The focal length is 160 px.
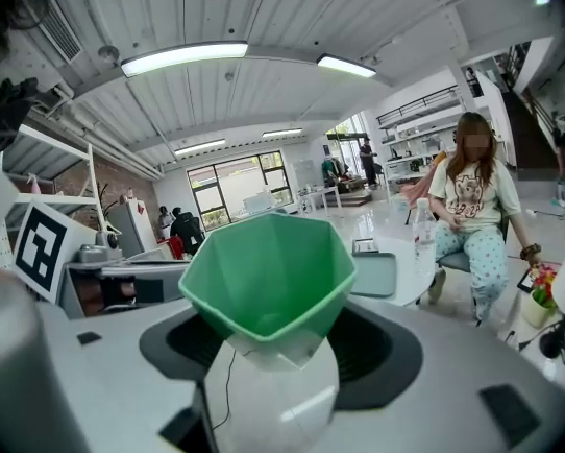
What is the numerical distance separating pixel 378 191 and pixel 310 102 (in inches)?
111.61

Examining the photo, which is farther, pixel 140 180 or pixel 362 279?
pixel 140 180

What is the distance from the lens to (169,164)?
3851 mm

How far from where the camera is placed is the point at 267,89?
2.202 meters

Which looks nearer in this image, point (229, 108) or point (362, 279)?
point (362, 279)

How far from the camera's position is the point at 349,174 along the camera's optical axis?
16.970 feet

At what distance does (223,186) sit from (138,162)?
2.484m

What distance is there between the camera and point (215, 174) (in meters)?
4.441

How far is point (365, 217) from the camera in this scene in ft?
10.040

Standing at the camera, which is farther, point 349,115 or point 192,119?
point 349,115

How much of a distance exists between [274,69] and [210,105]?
1269 millimetres

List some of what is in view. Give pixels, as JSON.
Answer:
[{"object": "cup", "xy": [271, 272]}]

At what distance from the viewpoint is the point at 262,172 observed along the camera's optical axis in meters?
4.850

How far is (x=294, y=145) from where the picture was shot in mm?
4956

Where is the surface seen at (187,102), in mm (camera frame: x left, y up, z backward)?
(1504, 1966, -1834)

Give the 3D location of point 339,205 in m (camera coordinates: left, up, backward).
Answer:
(-1.287, 0.474, -3.456)

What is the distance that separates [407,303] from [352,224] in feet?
9.140

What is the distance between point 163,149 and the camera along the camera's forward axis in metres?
2.918
